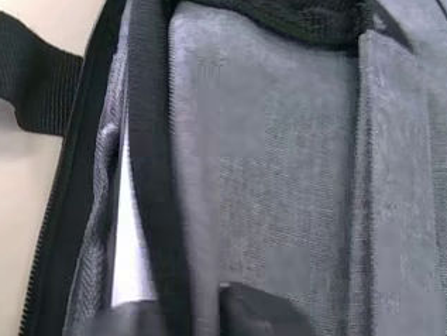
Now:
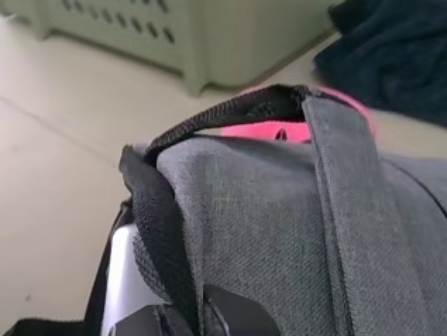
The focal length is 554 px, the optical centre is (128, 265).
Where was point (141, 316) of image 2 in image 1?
on the gripper
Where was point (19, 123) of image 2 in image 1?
out of view
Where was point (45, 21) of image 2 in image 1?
out of view
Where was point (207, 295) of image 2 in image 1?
on the gripper
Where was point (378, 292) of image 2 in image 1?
moved
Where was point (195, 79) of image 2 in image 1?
out of view
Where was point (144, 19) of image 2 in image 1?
out of view
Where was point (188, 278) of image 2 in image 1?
on the gripper
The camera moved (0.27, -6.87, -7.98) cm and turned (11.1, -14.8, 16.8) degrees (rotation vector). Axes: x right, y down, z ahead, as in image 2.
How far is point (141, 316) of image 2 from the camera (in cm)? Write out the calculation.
In image 1: it moves with the camera, so can't triangulate
Depth ≈ 8.1 cm
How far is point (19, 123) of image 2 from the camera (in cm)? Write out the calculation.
In image 1: out of view, so can't triangulate
Depth ≈ 45.6 cm
